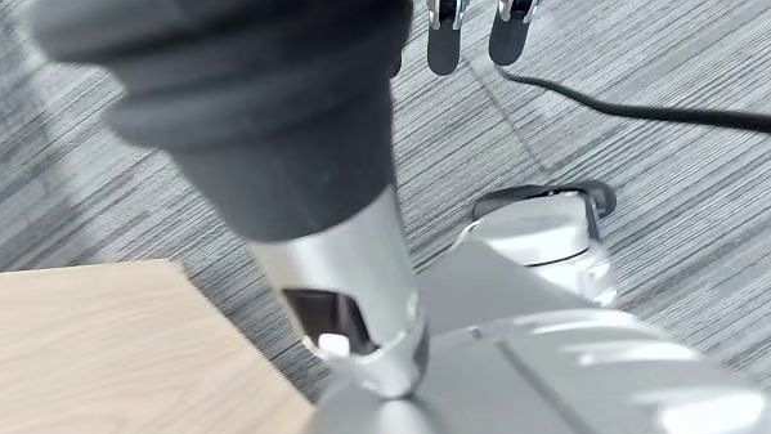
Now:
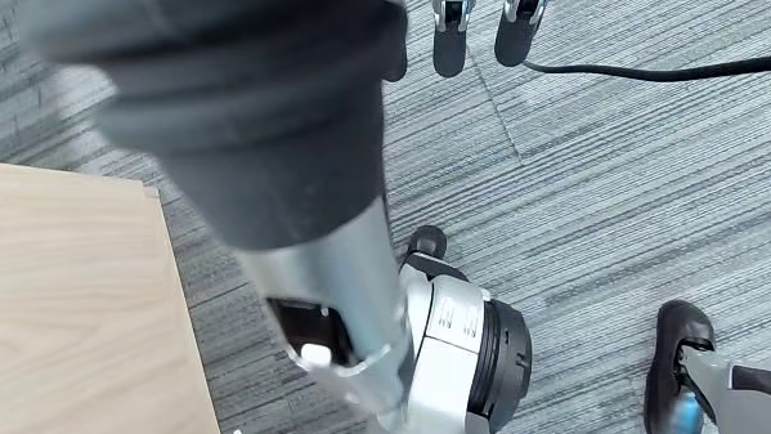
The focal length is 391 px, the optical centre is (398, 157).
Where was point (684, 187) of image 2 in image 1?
[723, 177]
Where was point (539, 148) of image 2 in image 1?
[566, 160]
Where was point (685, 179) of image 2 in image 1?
[723, 169]
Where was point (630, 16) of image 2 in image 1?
[631, 14]
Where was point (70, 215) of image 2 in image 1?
[97, 309]
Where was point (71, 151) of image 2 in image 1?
[86, 237]
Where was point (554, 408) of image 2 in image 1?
hidden
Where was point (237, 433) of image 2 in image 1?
out of view
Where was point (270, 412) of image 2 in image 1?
out of view
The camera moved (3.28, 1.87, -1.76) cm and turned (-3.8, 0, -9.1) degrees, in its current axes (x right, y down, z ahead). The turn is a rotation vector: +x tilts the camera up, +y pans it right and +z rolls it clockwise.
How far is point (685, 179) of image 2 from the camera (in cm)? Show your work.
In image 1: (723, 169)
Lens distortion: small
Corrected for the turn = (723, 169) rotated by (3.8, 0, 9.1) degrees = (718, 194)
Parallax in x = 718 - 685 = 33 px
Pixels from centre = 718 - 398 = 320 px
Depth = (focal length × move right - pixels from centre × move ahead) / parallax = (391 × 3.28 - 320 × (-1.76)) / 33 = (1282.48 - (-563.2)) / 33 = 1845.68 / 33 = 55.9 cm
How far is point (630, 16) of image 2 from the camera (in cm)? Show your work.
In image 1: (631, 14)
Lens distortion: small
Corrected for the turn = (631, 14) rotated by (3.8, 0, 9.1) degrees = (659, 24)
Parallax in x = 659 - 630 = 29 px
Pixels from centre = 659 - 398 = 261 px
Depth = (focal length × move right - pixels from centre × move ahead) / parallax = (391 × 3.28 - 261 × (-1.76)) / 29 = (1282.48 - (-459.36)) / 29 = 1741.84 / 29 = 60.1 cm
